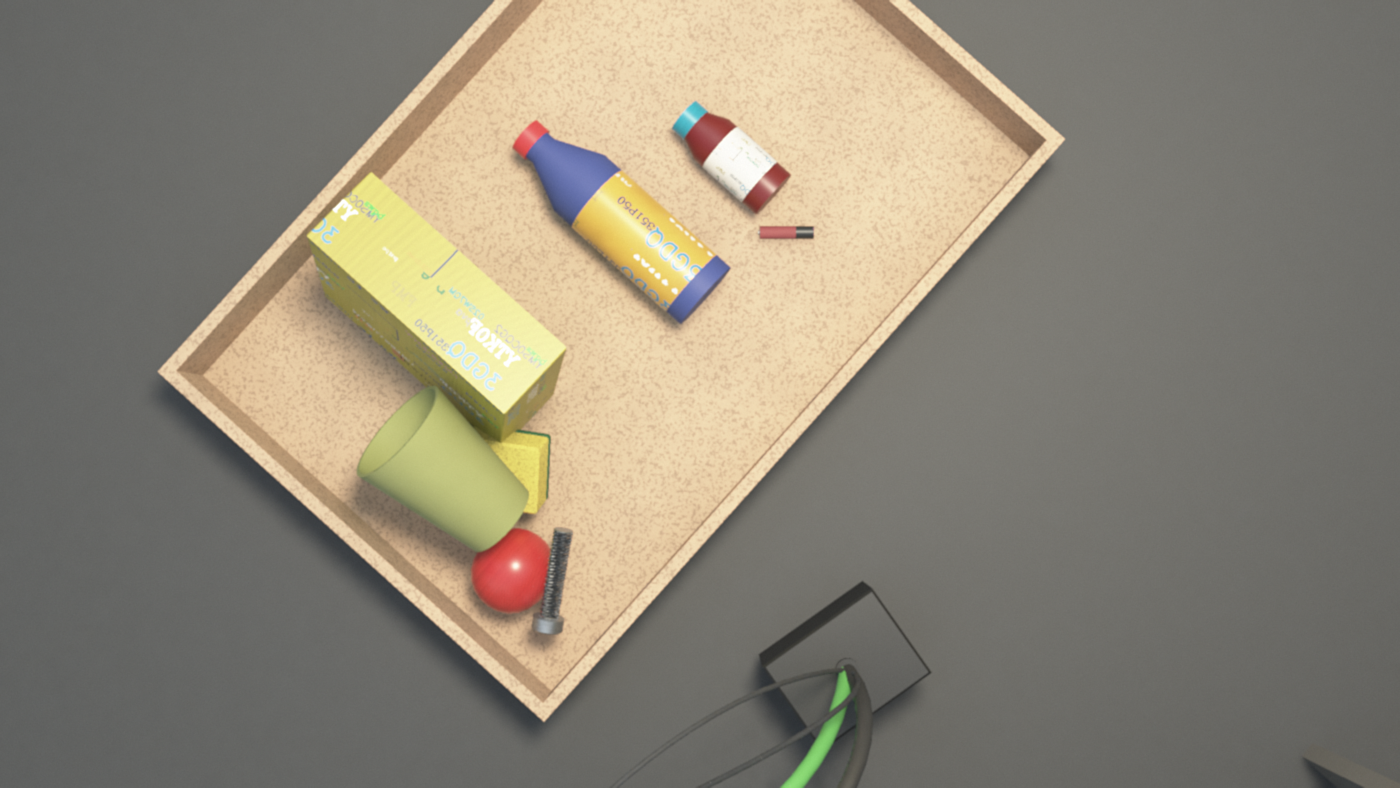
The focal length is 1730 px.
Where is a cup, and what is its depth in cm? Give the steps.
Position in the image: (444, 471)
Edge pixels: (386, 421), (508, 530)
Span in the image = sqrt((508 - 386)^2 + (530 - 421)^2) = 164 px
Real span: about 13.1 cm
Distance = focal length * real span / span in the image = 1730 * 13.1 / 164 = 138.2 cm
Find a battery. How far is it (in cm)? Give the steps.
Position in the image: (786, 232)
Edge pixels: (758, 232), (813, 232)
Span in the image = 813 - 758 = 55 px
Real span: about 4.4 cm
Distance = focal length * real span / span in the image = 1730 * 4.4 / 55 = 138.4 cm
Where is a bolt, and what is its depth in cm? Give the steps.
Position in the image: (554, 585)
Edge pixels: (546, 634), (563, 527)
Span in the image = sqrt((563 - 546)^2 + (634 - 527)^2) = 108 px
Real span: about 8.4 cm
Distance = focal length * real span / span in the image = 1730 * 8.4 / 108 = 134.6 cm
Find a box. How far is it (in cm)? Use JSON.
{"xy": [435, 310], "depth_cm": 122.7}
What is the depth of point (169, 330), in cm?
140.9
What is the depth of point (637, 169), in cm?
141.0
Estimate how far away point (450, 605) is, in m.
1.374
